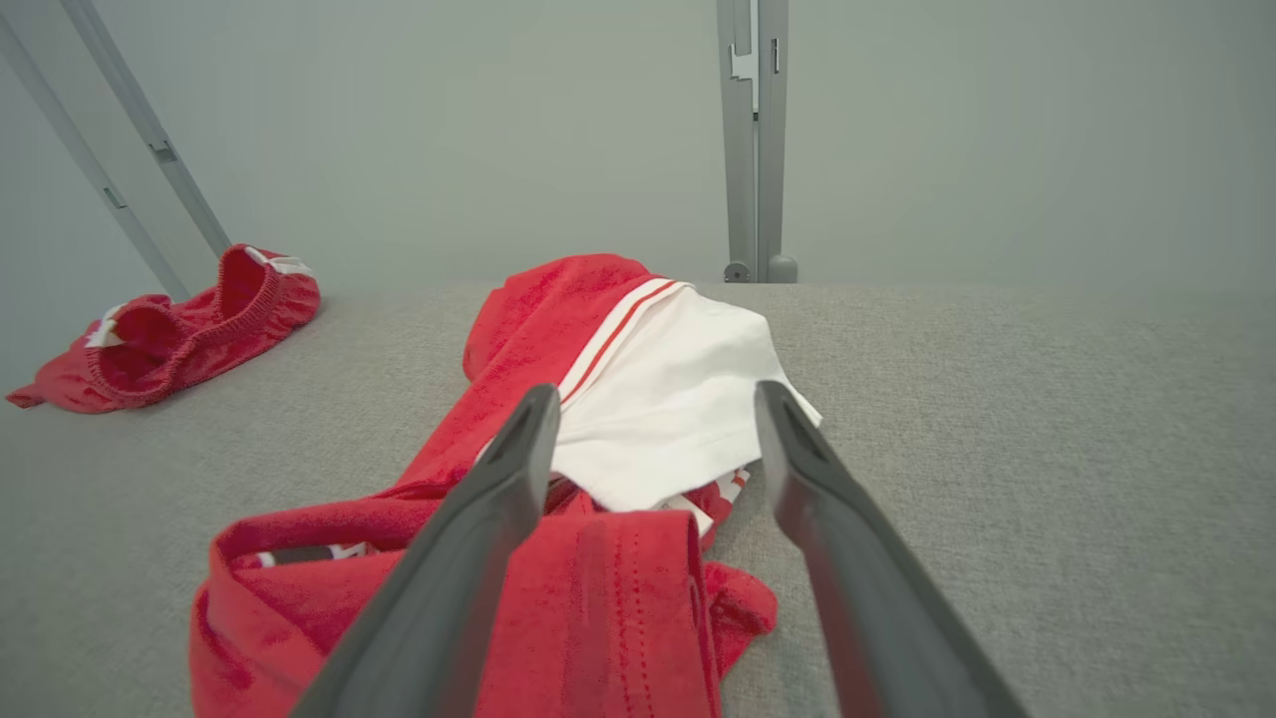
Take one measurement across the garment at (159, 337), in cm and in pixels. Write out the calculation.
Real size ≈ 7.1 cm
Edges: (139, 297), (185, 387)
Apparent size = √((185 - 139)² + (387 - 297)²) = 101 px
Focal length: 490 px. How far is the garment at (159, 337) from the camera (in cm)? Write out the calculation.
Depth = focal length × real size / apparent size = 490 × 7.1 / 101 = 34.4 cm
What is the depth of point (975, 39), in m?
0.49
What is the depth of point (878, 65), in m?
0.53
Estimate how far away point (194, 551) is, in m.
0.23
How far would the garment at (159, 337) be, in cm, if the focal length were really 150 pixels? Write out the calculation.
Depth = focal length × real size / apparent size = 150 × 7.1 / 101 = 10.5 cm
